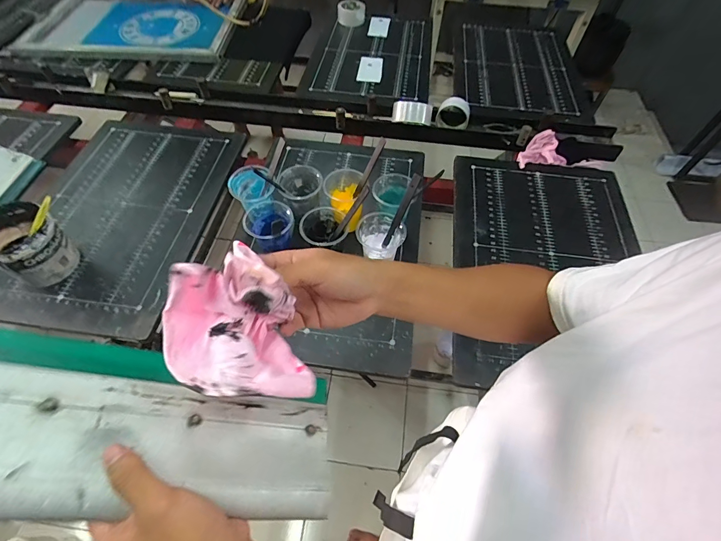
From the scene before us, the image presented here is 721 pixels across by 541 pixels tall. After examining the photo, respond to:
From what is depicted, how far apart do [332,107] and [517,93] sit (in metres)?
0.513

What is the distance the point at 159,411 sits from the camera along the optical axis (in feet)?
1.003

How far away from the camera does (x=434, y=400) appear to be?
1.337 m

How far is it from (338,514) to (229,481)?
41.16 inches

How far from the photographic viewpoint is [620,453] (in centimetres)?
23.6

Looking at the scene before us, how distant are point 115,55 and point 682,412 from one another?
1.516 m

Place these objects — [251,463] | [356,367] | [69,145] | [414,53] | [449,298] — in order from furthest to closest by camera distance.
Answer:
[414,53]
[69,145]
[356,367]
[449,298]
[251,463]

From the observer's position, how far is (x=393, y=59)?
3.778 feet

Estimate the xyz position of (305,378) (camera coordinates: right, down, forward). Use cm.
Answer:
(-4.3, 8.4, 28.9)

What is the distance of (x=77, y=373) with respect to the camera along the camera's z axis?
0.963 feet

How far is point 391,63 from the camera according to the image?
114.6cm

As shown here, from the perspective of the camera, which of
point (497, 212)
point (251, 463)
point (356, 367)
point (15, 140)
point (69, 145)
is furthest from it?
point (69, 145)

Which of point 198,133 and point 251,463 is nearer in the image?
point 251,463

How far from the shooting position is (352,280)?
0.342 m

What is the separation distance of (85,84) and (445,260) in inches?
55.30

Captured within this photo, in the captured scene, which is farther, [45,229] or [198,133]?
[198,133]

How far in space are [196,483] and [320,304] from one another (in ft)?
0.573

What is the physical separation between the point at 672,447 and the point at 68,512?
1.239 ft

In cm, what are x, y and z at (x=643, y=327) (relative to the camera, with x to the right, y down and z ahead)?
(21.4, 4.3, 27.9)

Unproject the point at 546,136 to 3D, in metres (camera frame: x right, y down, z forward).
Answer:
(0.433, -0.311, 0.859)

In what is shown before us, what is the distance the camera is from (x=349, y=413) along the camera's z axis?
1.337 meters

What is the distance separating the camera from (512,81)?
1.041 m
